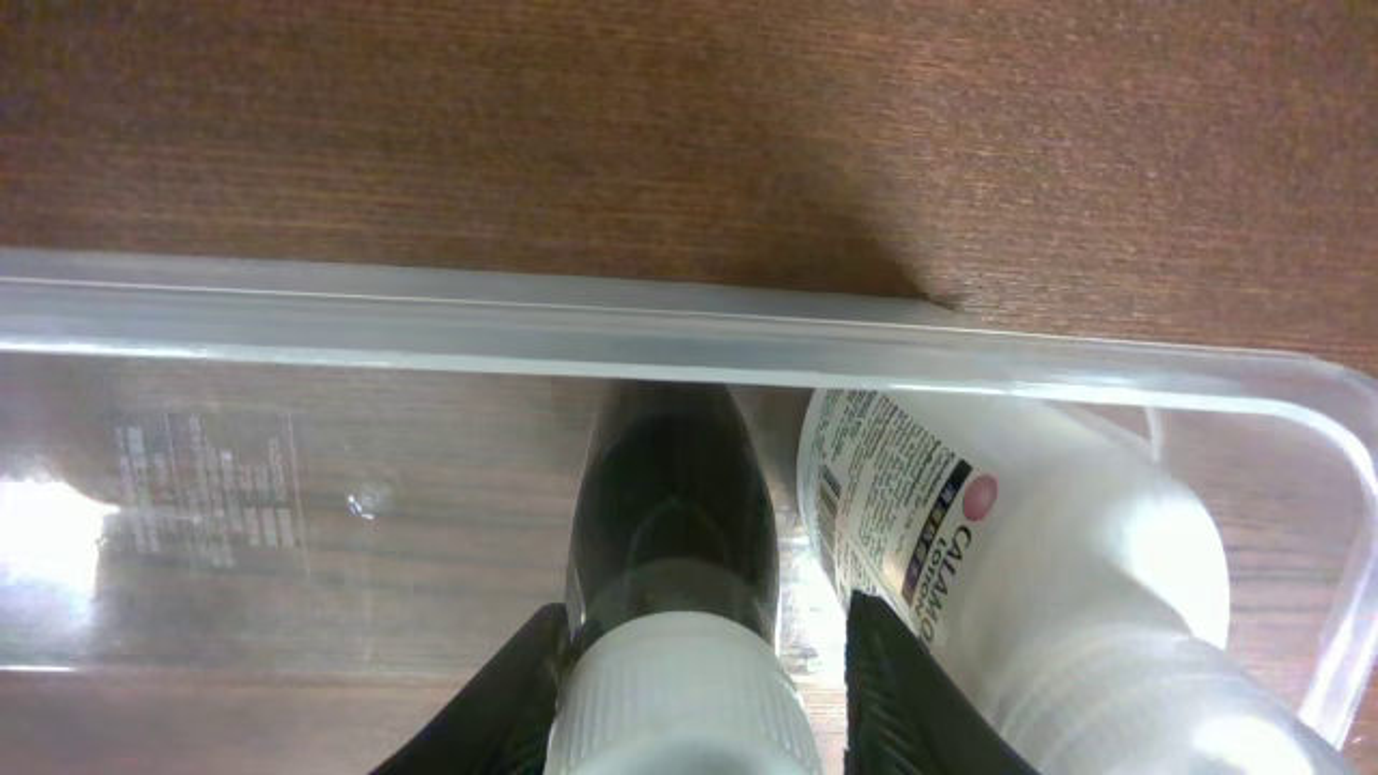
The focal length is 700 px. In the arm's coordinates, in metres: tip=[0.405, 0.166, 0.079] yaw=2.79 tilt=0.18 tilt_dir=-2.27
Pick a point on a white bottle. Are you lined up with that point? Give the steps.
White bottle: at (993, 515)
Where the gripper would land: (663, 432)
Gap right in the image ≈ 0.041 m
Gap up in the image ≈ 0.019 m, after correcting for the viewing angle (in raw pixels, the point is below the landing spot)
Image right, in the arm's axes = (cos(yaw), sin(yaw)) = (cos(2.79), sin(2.79)) = (-0.939, 0.344)
Image up, in the arm's axes = (-sin(yaw), cos(yaw)) = (-0.344, -0.939)
Move = gap right × image right + gap up × image up = 0.041 × (-0.939, 0.344) + 0.019 × (-0.344, -0.939) = (-0.045, -0.004) m
Target = tip + move = (0.405, 0.166) + (-0.045, -0.004) = (0.360, 0.162) m
Distance to move = √((-0.045)² + (-0.004)²) = 0.045 m
Lined up (within 0.02 m)? 0.045 ≥ 0.02, so no
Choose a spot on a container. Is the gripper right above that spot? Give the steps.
Container: at (261, 644)
Where the gripper would land: (663, 432)
Gap right in the image ≈ -0.112 m
Gap up in the image ≈ -0.063 m
Image right, in the arm's axes = (cos(yaw), sin(yaw)) = (cos(2.79), sin(2.79)) = (-0.939, 0.344)
Image up, in the arm's axes = (-sin(yaw), cos(yaw)) = (-0.344, -0.939)
Move = gap right × image right + gap up × image up = -0.112 × (-0.939, 0.344) + (-0.063) × (-0.344, -0.939) = (0.127, 0.021) m
Target = tip + move = (0.405, 0.166) + (0.127, 0.021) = (0.532, 0.187) m
Distance to move = √(0.127² + 0.021²) = 0.129 m
Lined up (within 0.02 m)? 0.129 ≥ 0.02, so no
